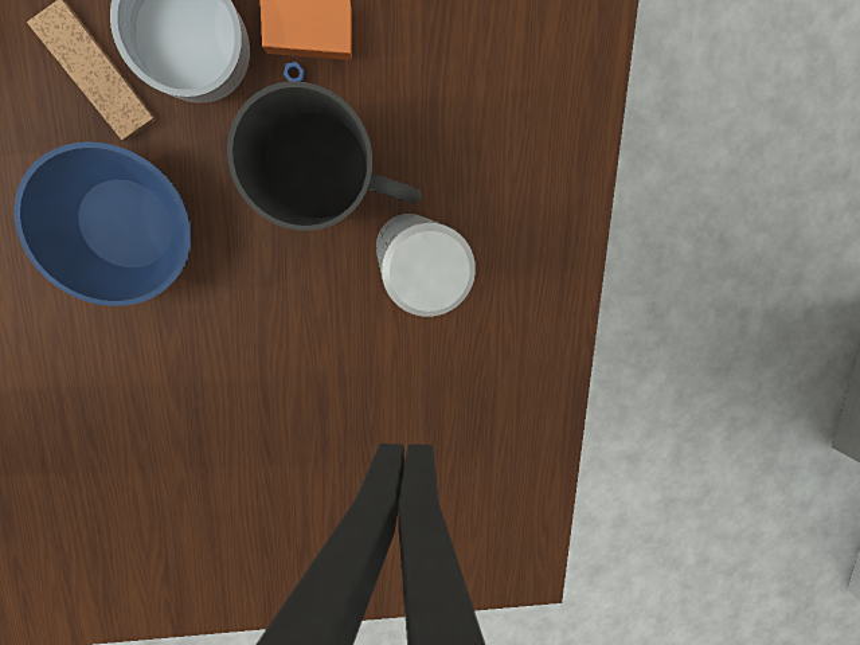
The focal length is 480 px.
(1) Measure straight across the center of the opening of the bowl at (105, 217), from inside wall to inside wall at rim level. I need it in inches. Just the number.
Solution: 4.0
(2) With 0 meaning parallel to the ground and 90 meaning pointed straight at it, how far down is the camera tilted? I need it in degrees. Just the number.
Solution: 73
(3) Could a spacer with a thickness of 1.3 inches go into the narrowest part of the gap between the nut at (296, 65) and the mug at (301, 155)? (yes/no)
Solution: no
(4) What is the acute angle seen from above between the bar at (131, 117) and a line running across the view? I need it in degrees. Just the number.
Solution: 57
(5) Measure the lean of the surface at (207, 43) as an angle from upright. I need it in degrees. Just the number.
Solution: 90
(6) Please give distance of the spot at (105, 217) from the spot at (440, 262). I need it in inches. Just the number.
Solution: 10.3
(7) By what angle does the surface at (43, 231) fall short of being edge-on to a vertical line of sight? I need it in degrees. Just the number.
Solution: 30
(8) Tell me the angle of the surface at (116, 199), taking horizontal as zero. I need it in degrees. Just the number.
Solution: 0
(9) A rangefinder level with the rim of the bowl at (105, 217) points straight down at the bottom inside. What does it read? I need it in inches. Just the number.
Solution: 1.2
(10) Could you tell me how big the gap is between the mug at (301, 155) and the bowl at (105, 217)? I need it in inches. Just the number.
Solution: 2.0
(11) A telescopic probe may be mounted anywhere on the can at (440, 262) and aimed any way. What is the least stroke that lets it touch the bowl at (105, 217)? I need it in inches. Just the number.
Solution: 5.1
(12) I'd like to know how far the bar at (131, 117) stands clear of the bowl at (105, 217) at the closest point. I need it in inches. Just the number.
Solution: 0.7
